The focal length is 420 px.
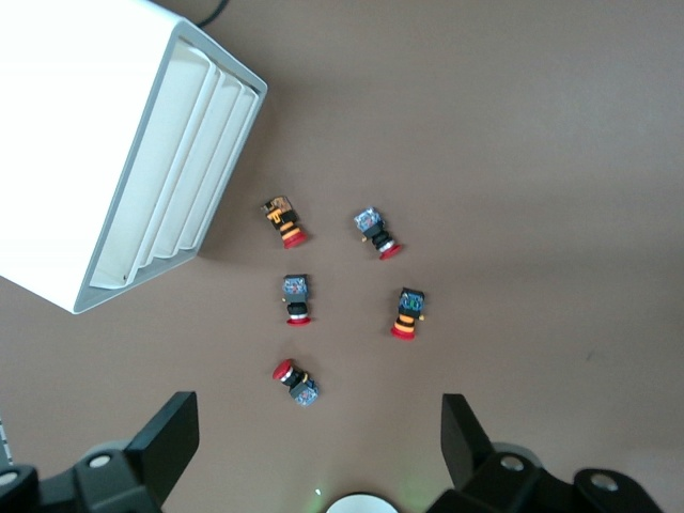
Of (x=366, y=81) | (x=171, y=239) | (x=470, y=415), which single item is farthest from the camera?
(x=366, y=81)

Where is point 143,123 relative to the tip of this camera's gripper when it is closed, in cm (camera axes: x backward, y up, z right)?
(-18.2, 17.8, -15.9)

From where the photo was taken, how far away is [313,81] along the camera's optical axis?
596 mm

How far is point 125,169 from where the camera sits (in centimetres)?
35.3

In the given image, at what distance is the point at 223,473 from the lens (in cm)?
74.8

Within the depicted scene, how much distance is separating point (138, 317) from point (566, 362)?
71.0 centimetres

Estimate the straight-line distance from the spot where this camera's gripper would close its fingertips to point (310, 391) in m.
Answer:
0.541

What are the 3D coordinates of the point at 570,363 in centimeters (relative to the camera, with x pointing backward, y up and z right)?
(-66.5, -16.6, 36.3)

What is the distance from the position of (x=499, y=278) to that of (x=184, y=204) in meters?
0.472

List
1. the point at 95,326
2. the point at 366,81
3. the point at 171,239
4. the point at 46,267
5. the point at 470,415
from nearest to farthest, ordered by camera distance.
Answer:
the point at 470,415 → the point at 46,267 → the point at 171,239 → the point at 366,81 → the point at 95,326

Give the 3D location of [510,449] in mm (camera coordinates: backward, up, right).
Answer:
(-114, -52, 46)

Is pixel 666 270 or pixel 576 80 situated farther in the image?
pixel 666 270

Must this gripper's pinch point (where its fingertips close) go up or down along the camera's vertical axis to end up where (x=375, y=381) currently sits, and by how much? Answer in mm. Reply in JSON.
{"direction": "down", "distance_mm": 138}

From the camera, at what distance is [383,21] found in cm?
57.4

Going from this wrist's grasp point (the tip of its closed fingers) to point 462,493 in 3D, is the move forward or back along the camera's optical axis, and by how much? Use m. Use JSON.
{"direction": "back", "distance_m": 0.076}

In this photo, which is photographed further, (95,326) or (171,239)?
(95,326)

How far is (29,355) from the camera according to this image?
0.720m

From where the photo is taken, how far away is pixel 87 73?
33.6cm

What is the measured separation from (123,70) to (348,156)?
13.31 inches

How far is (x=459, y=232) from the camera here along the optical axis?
63.0cm

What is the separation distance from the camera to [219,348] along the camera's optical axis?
2.282 ft

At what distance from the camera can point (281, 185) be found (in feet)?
2.072

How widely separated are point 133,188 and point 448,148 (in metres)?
0.424

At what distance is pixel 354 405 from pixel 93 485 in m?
0.640

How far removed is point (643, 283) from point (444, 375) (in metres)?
0.338

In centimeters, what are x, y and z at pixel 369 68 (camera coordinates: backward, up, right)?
(-58.8, 27.4, 3.4)

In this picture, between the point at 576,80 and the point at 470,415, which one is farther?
the point at 576,80
